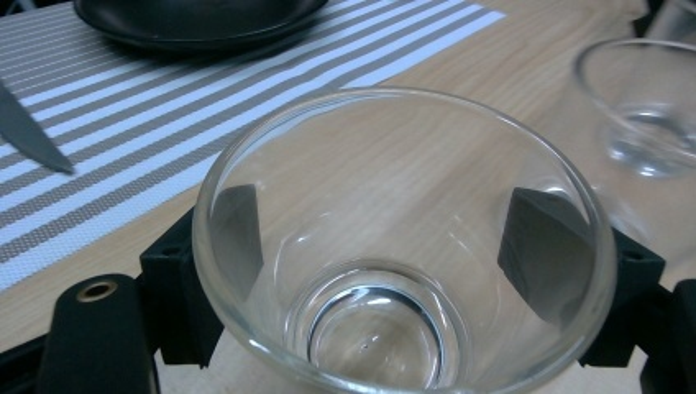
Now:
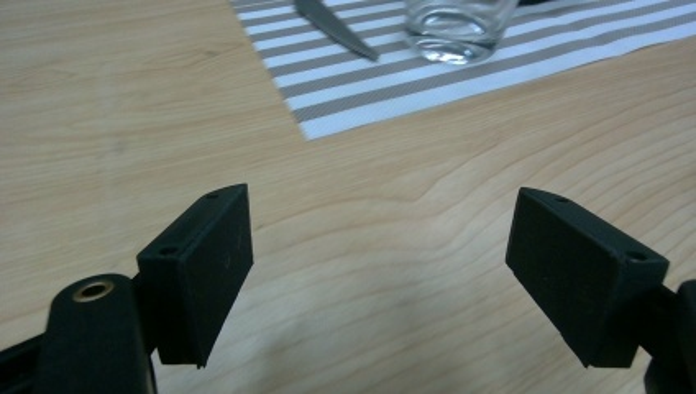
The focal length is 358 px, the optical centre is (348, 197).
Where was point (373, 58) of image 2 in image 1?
[69, 170]
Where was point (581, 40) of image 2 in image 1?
[313, 91]
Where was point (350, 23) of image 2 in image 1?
[55, 124]
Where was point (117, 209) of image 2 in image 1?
out of view
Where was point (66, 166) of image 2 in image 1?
out of view
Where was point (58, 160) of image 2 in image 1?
out of view
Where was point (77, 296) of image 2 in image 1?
on the gripper
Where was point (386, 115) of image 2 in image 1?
[67, 250]
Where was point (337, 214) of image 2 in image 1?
out of view
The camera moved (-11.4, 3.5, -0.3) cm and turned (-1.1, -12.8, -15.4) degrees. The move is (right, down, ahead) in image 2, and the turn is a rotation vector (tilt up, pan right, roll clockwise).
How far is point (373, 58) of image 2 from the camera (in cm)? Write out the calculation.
Match in image 1: (69, 170)
Lens distortion: small
Corrected for the turn = (69, 170) rotated by (1.1, 12.8, 15.4) degrees = (194, 113)
Disparity in x = 194 − 373 = -179 px
Pixels from centre = 194 − 348 = -154 px
Depth = (focal length × move right − pixels from centre × move ahead) ÷ disparity = (358 × (-11.4) − (-154) × (-0.3)) ÷ (-179) = (-4081.2 − 46.2) ÷ (-179) = -4127.4 ÷ (-179) = 23.1 cm
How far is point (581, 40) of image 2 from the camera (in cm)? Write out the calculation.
Match in image 1: (313, 91)
Lens distortion: small
Corrected for the turn = (313, 91) rotated by (1.1, 12.8, 15.4) degrees = (423, 87)
Disparity in x = 423 − 581 = -158 px
Pixels from centre = 423 − 348 = 75 px
Depth = (focal length × move right − pixels from centre × move ahead) ÷ disparity = (358 × (-11.4) − 75 × (-0.3)) ÷ (-158) = (-4081.2 − (-22.5)) ÷ (-158) = -4058.7 ÷ (-158) = 25.7 cm
